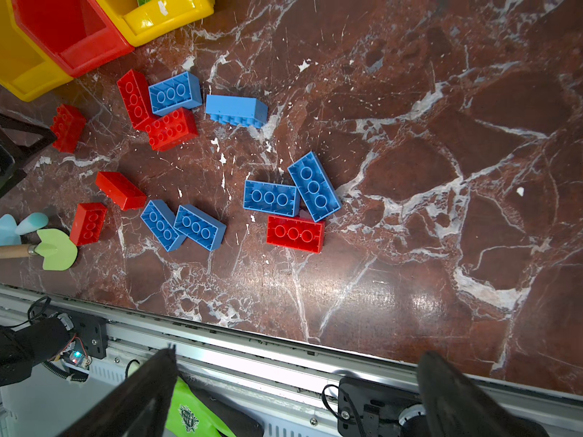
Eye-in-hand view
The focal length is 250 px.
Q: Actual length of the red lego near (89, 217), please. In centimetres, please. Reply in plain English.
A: Measured end to end, the red lego near (89, 217) is approximately 7.0 centimetres.
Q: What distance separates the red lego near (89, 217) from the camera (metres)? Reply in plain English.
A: The z-distance from the camera to the red lego near (89, 217) is 0.384 metres.
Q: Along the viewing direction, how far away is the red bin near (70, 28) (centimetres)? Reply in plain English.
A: The z-distance from the camera to the red bin near (70, 28) is 34.1 centimetres.
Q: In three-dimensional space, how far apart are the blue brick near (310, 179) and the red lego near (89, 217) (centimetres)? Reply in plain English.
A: Going straight from the blue brick near (310, 179) to the red lego near (89, 217) covers 35.6 centimetres.
